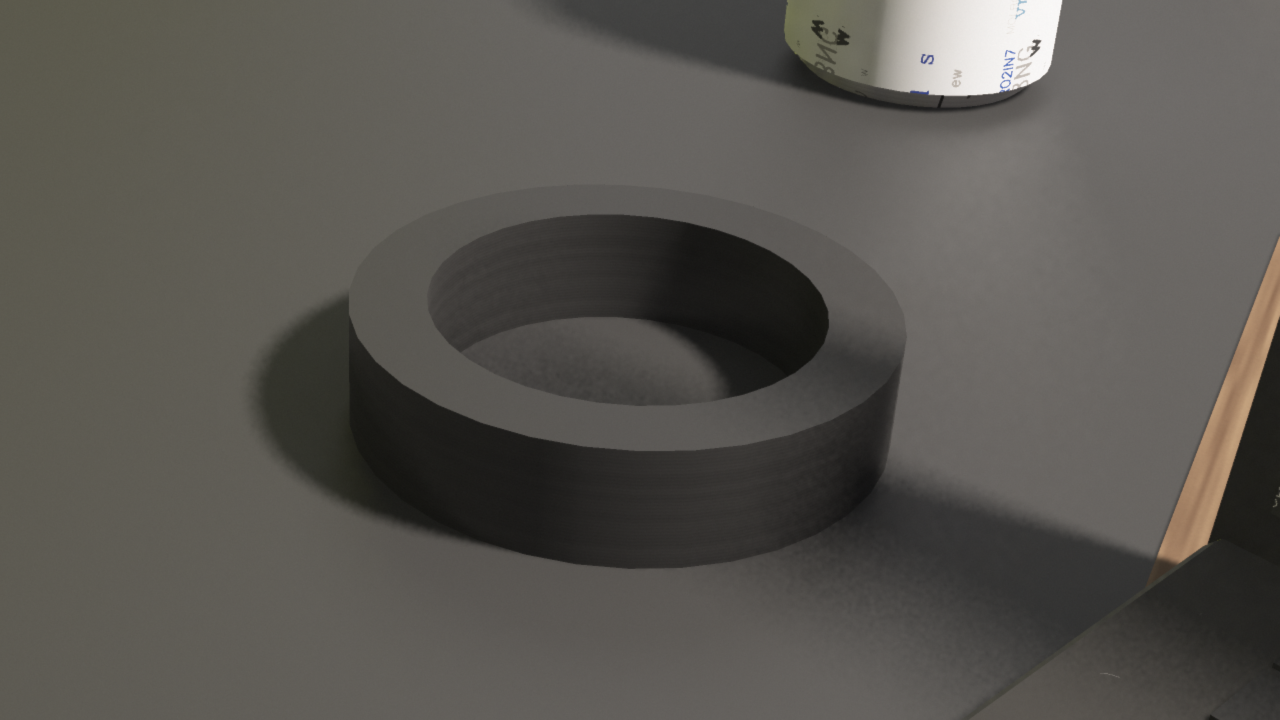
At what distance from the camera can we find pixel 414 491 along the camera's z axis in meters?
0.352

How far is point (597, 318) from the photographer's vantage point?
0.420 meters

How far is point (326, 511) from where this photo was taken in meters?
0.351

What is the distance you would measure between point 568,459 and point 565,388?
0.205ft

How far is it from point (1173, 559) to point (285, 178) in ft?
0.743

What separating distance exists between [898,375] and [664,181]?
0.436 feet

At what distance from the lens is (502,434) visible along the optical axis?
0.334 metres

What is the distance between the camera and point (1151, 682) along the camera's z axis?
30.4 centimetres

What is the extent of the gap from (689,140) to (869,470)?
0.536ft

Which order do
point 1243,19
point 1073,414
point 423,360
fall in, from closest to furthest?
point 423,360
point 1073,414
point 1243,19

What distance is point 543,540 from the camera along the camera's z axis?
0.342 metres

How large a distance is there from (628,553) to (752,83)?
231 mm

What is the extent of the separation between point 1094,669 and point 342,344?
17.0cm

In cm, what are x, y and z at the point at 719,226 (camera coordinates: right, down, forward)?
(1.6, -2.7, 40.7)

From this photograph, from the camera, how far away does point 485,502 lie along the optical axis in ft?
1.123

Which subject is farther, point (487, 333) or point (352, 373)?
point (487, 333)

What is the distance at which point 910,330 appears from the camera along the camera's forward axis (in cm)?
42.5

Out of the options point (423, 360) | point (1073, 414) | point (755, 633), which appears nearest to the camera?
point (755, 633)

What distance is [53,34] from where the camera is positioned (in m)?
0.539

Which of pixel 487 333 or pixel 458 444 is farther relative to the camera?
pixel 487 333

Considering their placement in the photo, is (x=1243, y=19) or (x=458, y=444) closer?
(x=458, y=444)

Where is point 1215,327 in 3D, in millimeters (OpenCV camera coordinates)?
(126, -7, 435)

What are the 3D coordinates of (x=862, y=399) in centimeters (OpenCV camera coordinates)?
(3.9, 0.7, 35.0)
